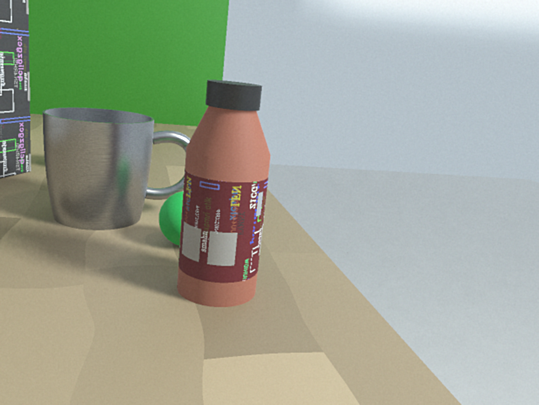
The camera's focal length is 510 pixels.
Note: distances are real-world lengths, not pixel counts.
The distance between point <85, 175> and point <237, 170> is 150 mm.
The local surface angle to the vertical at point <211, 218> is 0°.
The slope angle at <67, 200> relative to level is 82°.
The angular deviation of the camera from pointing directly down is 74°.
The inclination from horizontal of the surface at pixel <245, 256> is 90°.
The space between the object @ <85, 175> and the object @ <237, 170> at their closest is 90 mm.
